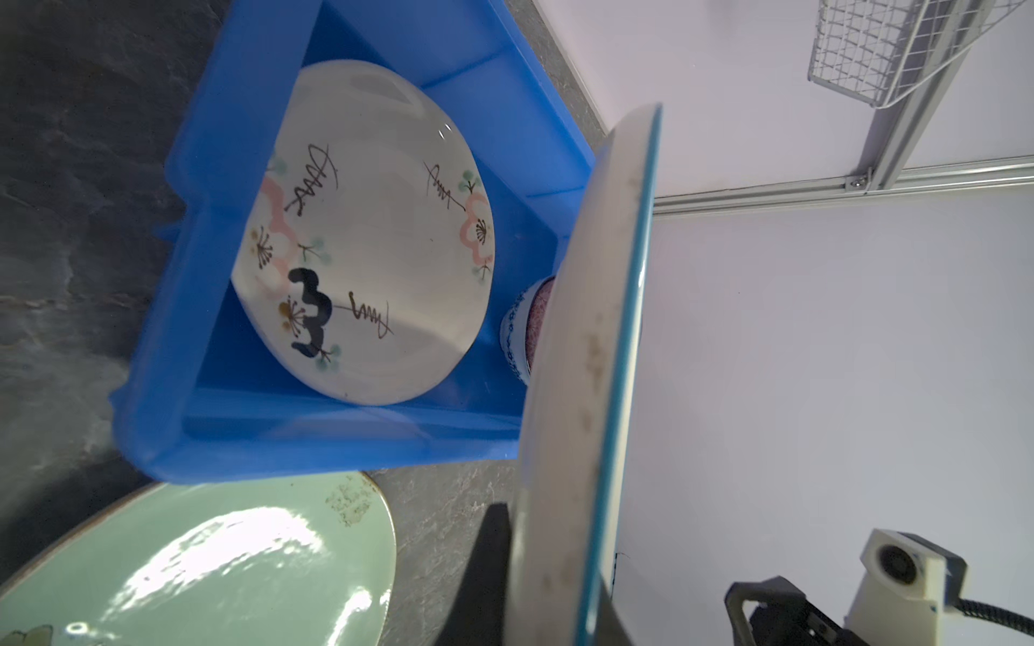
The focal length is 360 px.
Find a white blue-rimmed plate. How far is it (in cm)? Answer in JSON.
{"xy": [579, 391], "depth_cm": 6.4}
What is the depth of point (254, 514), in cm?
18.9
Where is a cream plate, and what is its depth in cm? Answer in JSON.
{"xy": [364, 267], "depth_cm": 23.6}
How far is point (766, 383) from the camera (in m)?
0.673
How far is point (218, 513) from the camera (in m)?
0.175
